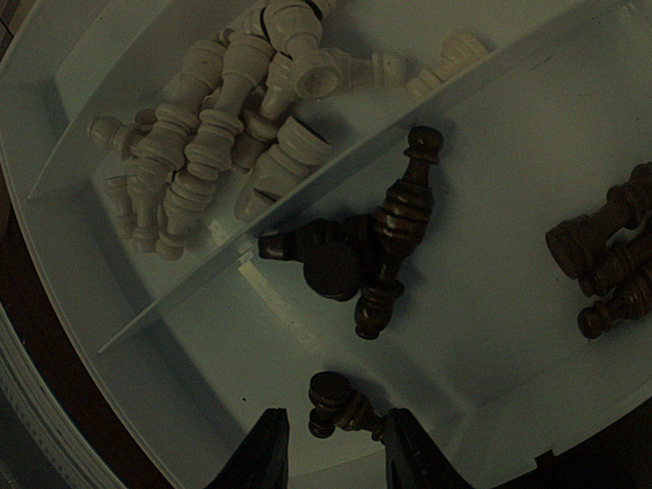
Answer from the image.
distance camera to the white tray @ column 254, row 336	5.2 inches.
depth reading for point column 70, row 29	4.9 inches.
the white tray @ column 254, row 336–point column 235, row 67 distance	3.9 inches.
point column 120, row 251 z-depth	5.6 inches.
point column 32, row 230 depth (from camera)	4.5 inches.
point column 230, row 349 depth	5.3 inches.
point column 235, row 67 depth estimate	3.9 inches.
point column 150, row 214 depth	4.8 inches.
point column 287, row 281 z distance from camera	4.9 inches.
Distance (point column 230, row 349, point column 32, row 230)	4.2 inches.
